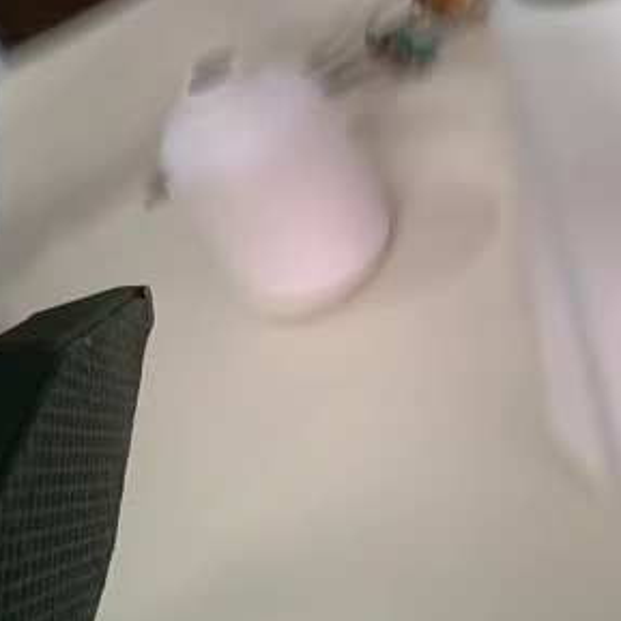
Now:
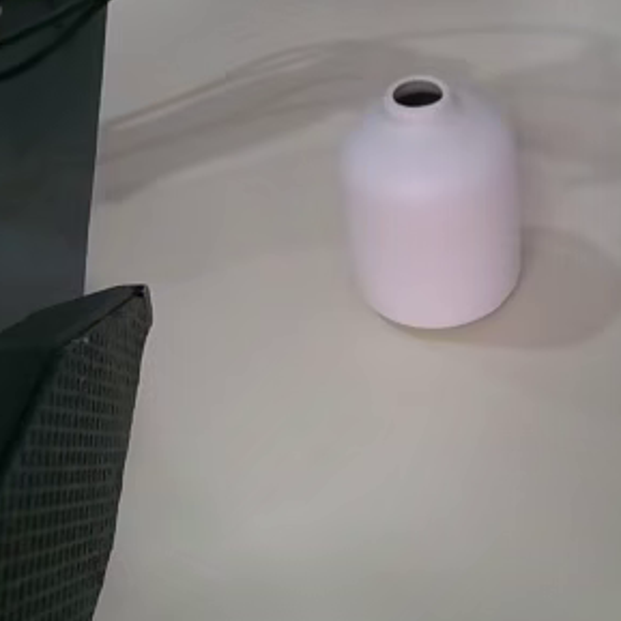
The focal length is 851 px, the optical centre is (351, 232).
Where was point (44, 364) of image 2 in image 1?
on the gripper
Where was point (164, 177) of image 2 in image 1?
[50, 254]
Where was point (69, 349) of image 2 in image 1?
on the gripper
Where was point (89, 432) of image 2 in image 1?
on the gripper
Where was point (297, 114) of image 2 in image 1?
hidden
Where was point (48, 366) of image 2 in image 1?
on the gripper
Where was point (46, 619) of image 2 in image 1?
on the gripper
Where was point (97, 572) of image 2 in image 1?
on the gripper
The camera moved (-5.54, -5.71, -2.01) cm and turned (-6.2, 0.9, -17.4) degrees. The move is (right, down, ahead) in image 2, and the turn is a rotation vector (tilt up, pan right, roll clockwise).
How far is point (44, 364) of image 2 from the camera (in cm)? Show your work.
Same point in image 1: it moves with the camera, so can't triangulate
Depth by eye ≈ 7.3 cm
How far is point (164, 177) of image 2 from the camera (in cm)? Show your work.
Same point in image 1: (50, 254)
Lens distortion: small
With the camera's turn undone = (50, 254) rotated by (6.2, -0.9, 17.4) degrees = (54, 68)
Parallax in x = 54 - 164 = -110 px
Pixels from centre = 54 - 351 = -297 px
Depth = (focal length * move right - pixels from centre * move ahead) / parallax = (851 * (-5.54) - (-297) * (-2.01)) / (-110) = (-4714.54 - 596.97) / (-110) = -5311.51 / (-110) = 48.3 cm
